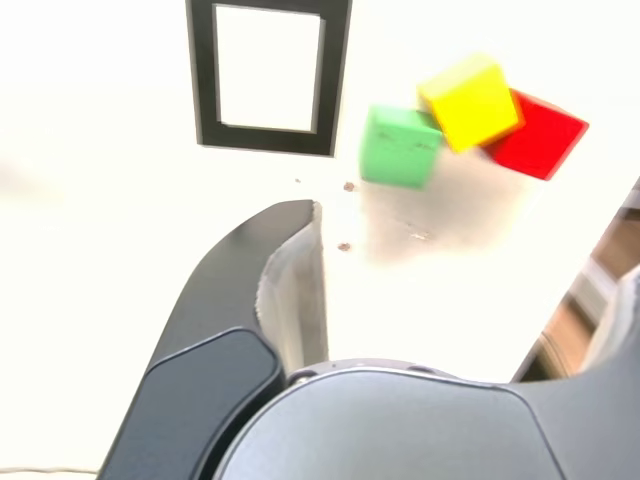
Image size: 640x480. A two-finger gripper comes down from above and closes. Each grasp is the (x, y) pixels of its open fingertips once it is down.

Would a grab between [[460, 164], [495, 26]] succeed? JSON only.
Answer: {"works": true}

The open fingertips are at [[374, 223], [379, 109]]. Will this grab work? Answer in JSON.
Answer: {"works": false, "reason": "off_balance"}

